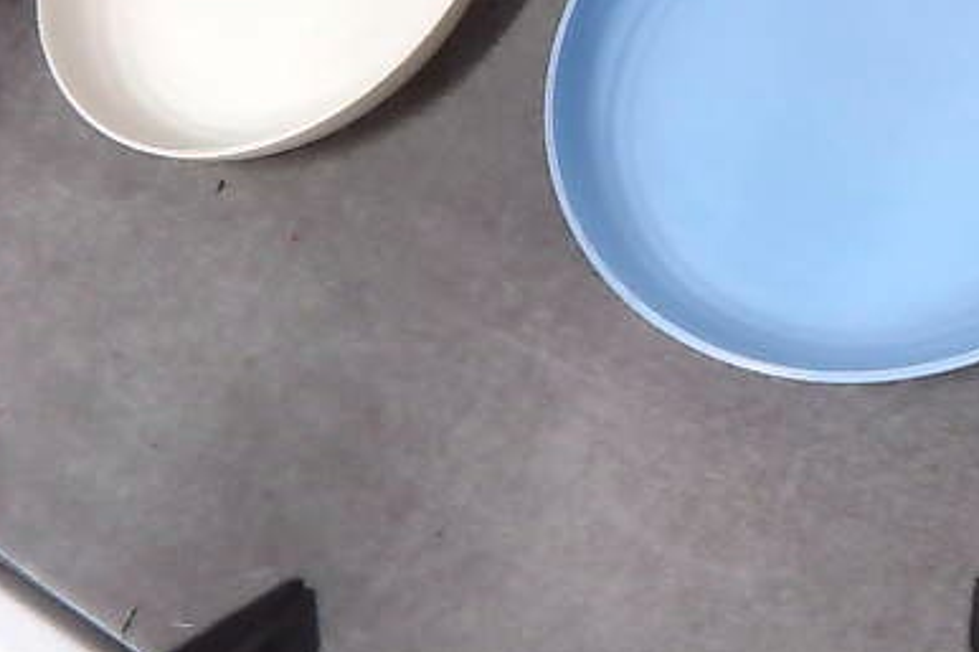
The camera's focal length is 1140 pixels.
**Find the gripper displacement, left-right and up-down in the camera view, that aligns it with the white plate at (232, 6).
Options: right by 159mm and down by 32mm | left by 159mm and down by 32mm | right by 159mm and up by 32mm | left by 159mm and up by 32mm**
left by 159mm and up by 32mm

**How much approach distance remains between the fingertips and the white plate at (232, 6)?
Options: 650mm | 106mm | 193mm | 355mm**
355mm

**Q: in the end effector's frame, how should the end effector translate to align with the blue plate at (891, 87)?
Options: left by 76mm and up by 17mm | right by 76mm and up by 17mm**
right by 76mm and up by 17mm

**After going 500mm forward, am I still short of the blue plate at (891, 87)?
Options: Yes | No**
No

